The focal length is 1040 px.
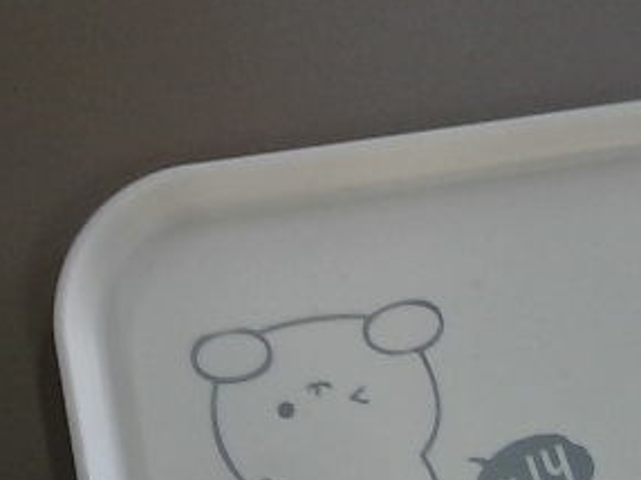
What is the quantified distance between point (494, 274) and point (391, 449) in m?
0.049

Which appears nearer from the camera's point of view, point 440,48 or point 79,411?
point 79,411

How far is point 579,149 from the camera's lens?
10.35 inches

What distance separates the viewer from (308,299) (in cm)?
24.5

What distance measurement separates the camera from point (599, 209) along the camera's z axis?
0.262m

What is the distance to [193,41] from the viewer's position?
10.08 inches

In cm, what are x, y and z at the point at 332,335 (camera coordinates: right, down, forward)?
(0.3, 2.2, 24.4)

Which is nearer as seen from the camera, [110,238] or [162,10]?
[110,238]

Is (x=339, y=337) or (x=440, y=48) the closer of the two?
(x=339, y=337)

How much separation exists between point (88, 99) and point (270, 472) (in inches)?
3.85

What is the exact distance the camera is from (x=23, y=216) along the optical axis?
23.9 centimetres

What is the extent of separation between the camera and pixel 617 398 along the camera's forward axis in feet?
0.826

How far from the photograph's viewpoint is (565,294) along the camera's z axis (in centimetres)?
25.6

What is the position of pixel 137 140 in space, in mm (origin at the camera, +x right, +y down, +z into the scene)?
(-43, -24, 248)

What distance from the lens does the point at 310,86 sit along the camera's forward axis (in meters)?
0.258

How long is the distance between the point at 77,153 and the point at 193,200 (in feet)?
0.100

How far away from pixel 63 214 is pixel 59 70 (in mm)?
35

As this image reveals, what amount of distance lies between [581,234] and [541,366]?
0.035m

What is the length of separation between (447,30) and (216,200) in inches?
2.93

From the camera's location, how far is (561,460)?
0.807ft

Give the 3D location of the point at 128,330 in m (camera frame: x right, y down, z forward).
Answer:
(-0.044, 0.021, 0.235)
